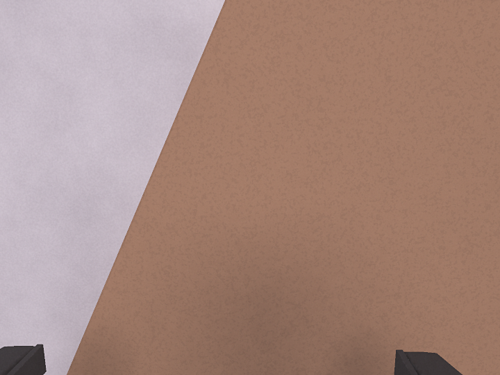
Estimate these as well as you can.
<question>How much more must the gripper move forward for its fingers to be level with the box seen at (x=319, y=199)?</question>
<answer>1.5 inches.</answer>
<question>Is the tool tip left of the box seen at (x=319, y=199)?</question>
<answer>Yes.</answer>
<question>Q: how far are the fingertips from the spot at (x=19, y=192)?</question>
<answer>4.4 inches.</answer>
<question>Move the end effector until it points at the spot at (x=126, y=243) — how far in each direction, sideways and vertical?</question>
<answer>Left 1.4 inches; up 0.5 inches.</answer>
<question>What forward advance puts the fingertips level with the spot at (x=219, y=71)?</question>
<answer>1.6 inches.</answer>
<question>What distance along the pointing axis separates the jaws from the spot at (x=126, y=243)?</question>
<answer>1.6 inches.</answer>
